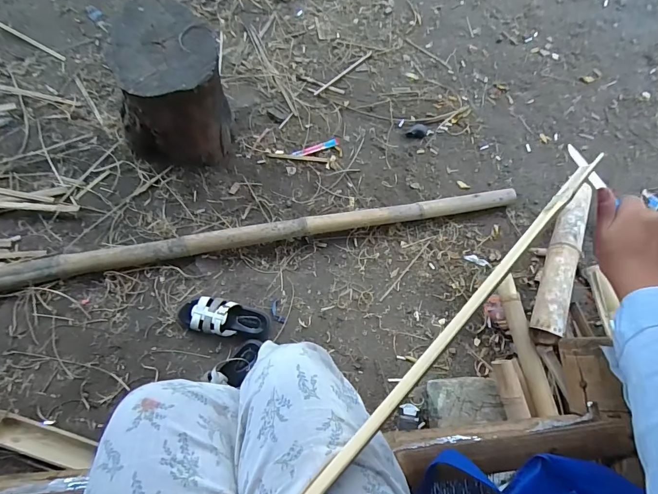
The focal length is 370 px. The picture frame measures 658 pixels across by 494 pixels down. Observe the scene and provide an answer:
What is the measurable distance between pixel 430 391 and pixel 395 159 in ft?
2.483

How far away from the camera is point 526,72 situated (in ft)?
4.684

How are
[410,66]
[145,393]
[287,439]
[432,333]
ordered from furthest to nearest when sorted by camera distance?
[410,66], [432,333], [145,393], [287,439]

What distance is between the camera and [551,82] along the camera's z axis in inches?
55.75

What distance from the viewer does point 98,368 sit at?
95.2 cm

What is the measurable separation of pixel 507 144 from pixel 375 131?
0.477m

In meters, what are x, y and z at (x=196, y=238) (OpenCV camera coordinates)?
(-0.377, -0.023, 1.056)

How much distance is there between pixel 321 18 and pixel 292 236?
2.891 feet

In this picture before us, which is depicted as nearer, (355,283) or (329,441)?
(329,441)

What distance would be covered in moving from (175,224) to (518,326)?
1048 mm

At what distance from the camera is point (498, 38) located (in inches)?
57.62

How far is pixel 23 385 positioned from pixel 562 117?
1.864m

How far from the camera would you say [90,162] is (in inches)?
45.86

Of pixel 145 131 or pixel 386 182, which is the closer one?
pixel 145 131

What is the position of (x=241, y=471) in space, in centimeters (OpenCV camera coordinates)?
(-9.3, 23.9, 38.1)

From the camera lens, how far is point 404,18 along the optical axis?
1471 millimetres

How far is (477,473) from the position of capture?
0.408 metres

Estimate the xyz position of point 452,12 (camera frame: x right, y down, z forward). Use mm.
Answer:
(472, -892, 1485)

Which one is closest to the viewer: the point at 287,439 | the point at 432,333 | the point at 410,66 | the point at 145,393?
the point at 287,439

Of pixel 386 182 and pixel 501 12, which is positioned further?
pixel 501 12

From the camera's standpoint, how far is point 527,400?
1.012 metres

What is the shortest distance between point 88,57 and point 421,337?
1439 millimetres

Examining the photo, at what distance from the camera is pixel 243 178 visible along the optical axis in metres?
1.221
